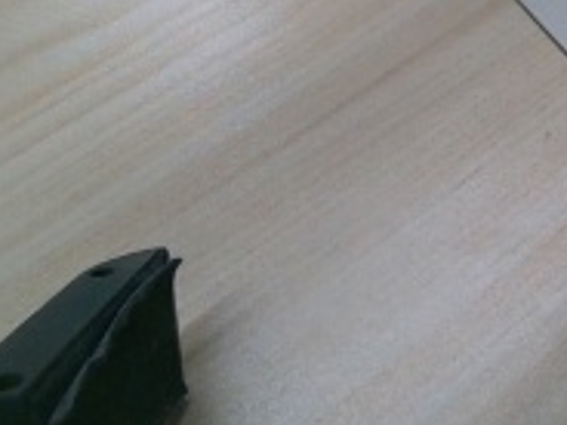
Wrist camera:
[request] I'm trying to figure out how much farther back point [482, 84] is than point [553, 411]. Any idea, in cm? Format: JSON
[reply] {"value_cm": 3.4}
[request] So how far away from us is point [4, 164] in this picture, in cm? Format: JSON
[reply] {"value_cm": 13.2}
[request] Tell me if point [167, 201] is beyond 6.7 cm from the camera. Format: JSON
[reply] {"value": true}
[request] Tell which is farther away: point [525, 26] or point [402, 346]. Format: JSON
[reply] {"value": "point [525, 26]"}
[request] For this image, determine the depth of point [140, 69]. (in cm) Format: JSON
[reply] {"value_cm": 14.1}
